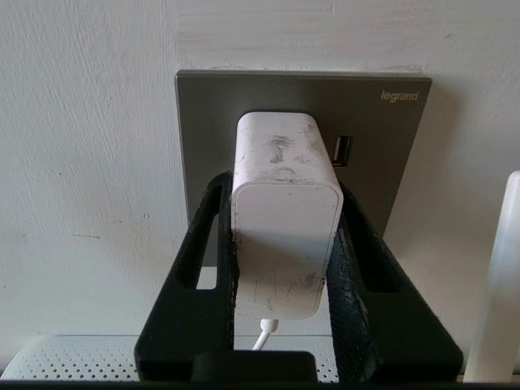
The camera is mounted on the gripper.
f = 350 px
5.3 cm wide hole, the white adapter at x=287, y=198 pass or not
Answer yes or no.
Yes.
